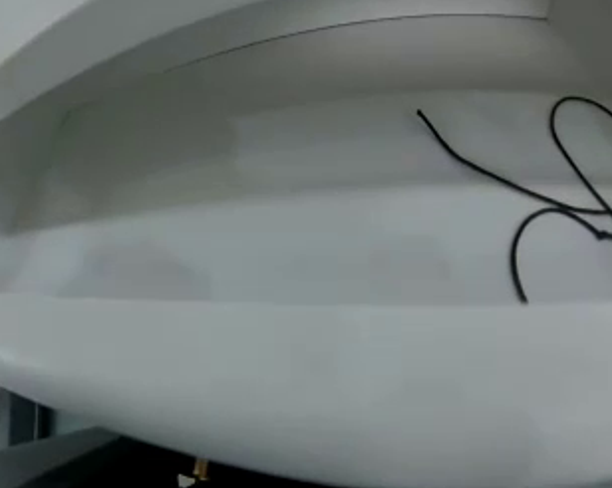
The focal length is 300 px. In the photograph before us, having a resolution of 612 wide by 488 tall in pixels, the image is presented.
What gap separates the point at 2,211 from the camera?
20.1 centimetres

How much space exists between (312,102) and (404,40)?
3.33 inches

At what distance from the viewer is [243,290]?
0.499ft

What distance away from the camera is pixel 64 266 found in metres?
0.179

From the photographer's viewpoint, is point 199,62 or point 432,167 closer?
point 432,167

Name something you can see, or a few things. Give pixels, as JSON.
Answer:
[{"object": "black cable", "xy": [601, 209]}]

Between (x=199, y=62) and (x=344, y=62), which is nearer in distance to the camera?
(x=344, y=62)

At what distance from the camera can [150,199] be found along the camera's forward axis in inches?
7.21

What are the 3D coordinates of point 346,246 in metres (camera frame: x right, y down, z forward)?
(0.021, 0.001, 0.159)

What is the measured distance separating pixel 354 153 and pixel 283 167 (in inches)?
1.61

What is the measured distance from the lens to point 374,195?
0.166 m

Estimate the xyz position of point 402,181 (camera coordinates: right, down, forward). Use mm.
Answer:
(53, -34, 169)

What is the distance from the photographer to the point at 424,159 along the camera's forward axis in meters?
0.172

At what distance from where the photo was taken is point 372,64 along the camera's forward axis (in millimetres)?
190

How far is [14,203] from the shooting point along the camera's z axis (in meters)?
0.213

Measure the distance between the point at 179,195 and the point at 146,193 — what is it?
0.030 meters

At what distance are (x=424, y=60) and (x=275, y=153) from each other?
12.0 centimetres
